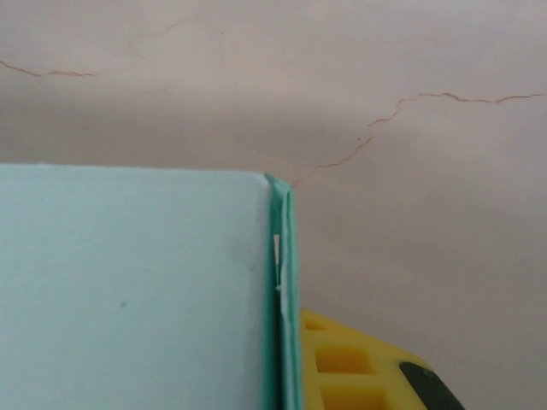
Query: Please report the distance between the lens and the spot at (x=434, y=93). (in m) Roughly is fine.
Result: Close to 0.17 metres.
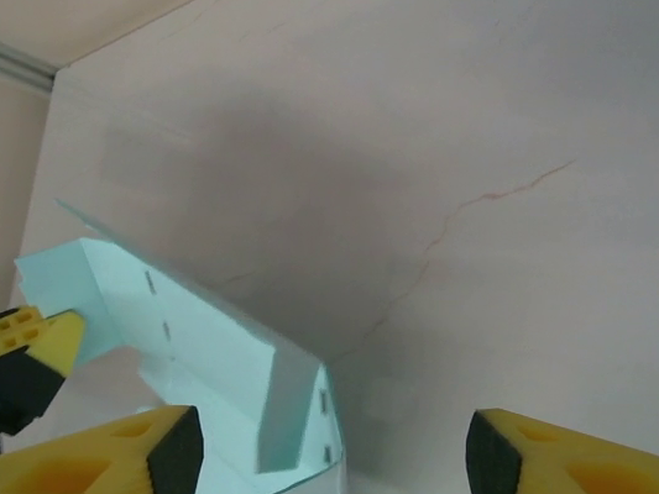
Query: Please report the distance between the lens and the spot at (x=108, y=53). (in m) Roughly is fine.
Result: Close to 0.61 metres.
